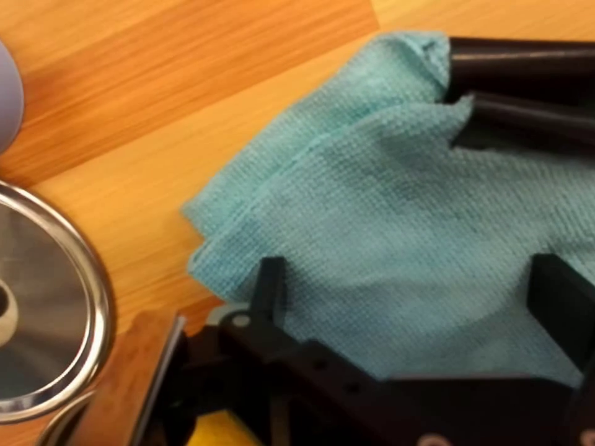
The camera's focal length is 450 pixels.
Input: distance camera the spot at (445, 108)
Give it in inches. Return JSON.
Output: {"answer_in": 5.1}
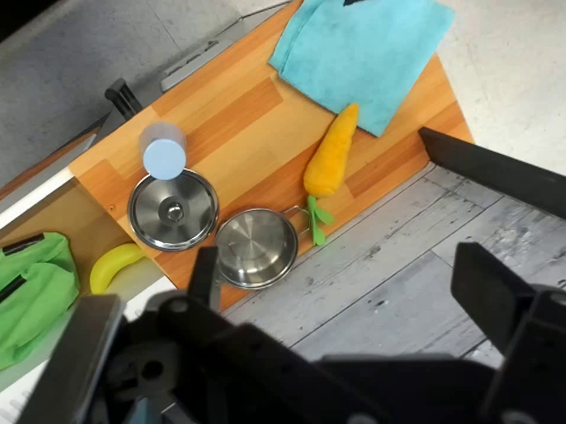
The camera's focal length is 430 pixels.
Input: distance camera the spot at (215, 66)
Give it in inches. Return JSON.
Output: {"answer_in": 17.1}
